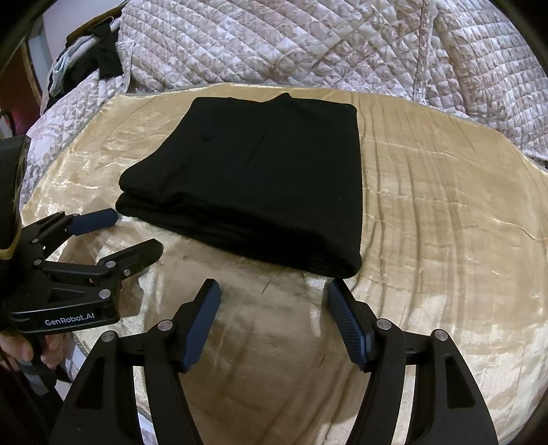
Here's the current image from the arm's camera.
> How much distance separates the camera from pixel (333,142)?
15.2 cm
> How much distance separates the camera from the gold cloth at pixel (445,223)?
12.6 cm
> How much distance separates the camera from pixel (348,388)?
8.1 cm
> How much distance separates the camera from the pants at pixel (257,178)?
13.6 cm
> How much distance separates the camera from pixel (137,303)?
11.9 cm
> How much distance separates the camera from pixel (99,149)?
29.5 cm
